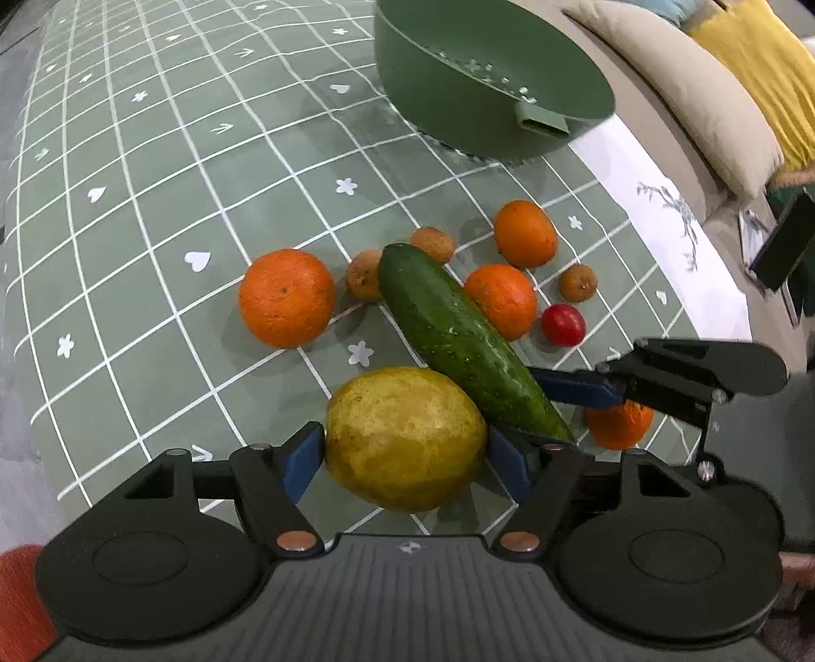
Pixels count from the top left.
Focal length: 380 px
Q: With view-space z negative in front of the camera, would the small red fruit at pixel [561, 320] or the rough yellow-green round fruit at pixel [406, 437] have a z of greater magnitude? Answer the small red fruit at pixel [561, 320] or the rough yellow-green round fruit at pixel [406, 437].
A: the small red fruit
Q: To get the rough yellow-green round fruit at pixel [406, 437] sliding toward the small red fruit at pixel [561, 320], which side of it do I hit, left or right, camera view?
A: left
Q: With scissors working down from the picture's top, which of the rough yellow-green round fruit at pixel [406, 437] or the cucumber do they reach first?
A: the cucumber
Q: If the image were wrongly displayed as its mirror image, which way would one look from the rough yellow-green round fruit at pixel [406, 437] to find the small red fruit at pixel [561, 320], left or right?
A: left
